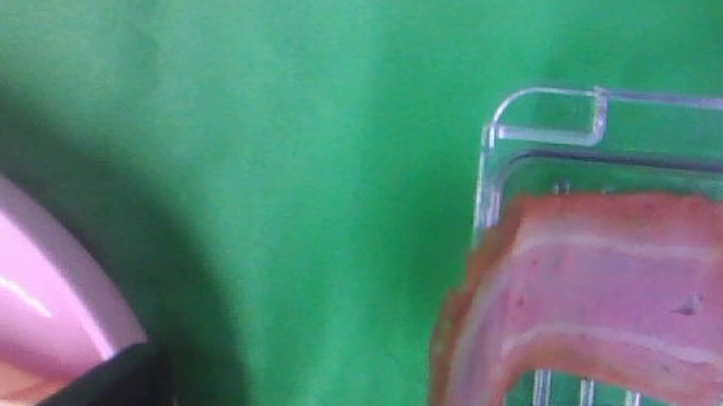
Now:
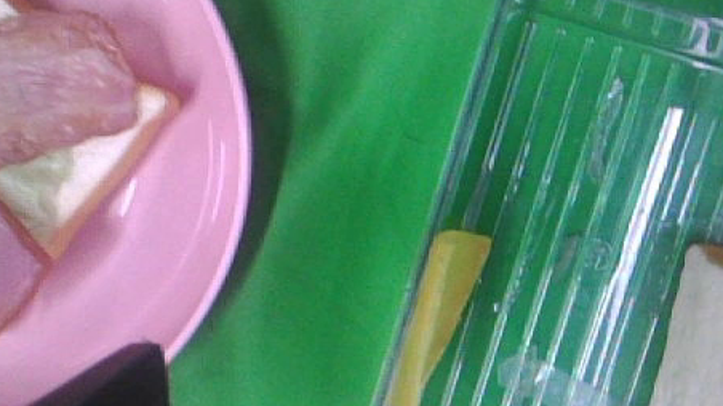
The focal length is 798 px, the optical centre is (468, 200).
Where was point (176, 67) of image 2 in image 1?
[77, 356]
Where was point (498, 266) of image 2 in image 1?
out of view
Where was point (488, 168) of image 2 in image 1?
[542, 404]
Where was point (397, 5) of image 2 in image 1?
[363, 202]
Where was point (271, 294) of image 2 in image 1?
out of view
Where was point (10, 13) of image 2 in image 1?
out of view
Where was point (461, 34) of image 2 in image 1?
[462, 224]
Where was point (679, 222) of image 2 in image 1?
out of view
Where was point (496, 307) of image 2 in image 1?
out of view
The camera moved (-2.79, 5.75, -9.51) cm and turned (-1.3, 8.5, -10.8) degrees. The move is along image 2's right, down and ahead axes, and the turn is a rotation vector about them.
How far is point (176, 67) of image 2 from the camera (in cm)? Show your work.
Match in image 1: (77, 356)
Lens distortion: small
Corrected for the turn = (77, 356) rotated by (1.3, -8.5, 10.8) degrees = (-104, 256)
Shift in x = -104 - 176 = -280 px
Pixels from centre = -104 - 468 = -572 px
Depth = (focal length * move right - pixels from centre * move ahead) / shift = (798 * (-2.79) - (-572) * (-9.51)) / (-280) = (-2226.42 - 5439.72) / (-280) = -7666.14 / (-280) = 27.4 cm
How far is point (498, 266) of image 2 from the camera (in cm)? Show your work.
Match in image 1: out of view, so can't triangulate
Depth by eye: about 29.7 cm
